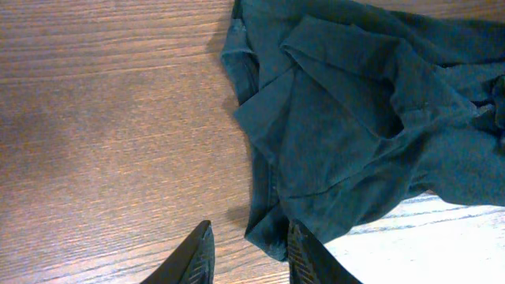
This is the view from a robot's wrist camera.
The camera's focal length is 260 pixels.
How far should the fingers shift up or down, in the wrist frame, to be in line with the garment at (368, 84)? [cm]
Up: 2.4 centimeters

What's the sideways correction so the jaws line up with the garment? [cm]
Right: 9.5 centimeters

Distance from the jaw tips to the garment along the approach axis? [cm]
Roughly 13.8 centimeters

